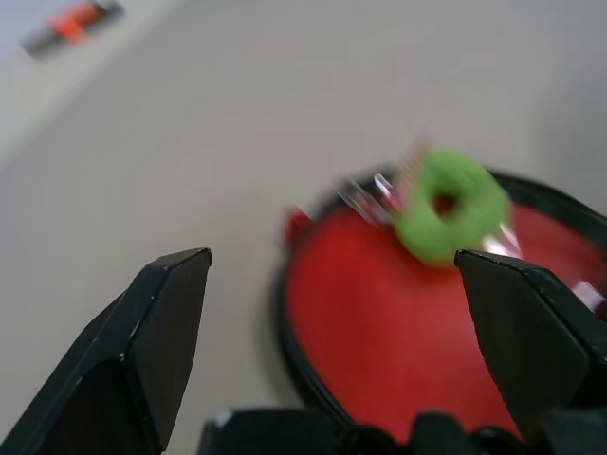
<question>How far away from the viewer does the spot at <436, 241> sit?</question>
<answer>About 19.0cm</answer>
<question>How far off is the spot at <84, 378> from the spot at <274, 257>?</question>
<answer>About 16.5cm</answer>
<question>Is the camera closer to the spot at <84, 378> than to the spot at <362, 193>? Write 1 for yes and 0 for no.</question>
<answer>1</answer>
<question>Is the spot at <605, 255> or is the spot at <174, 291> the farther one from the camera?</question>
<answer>The spot at <605, 255></answer>
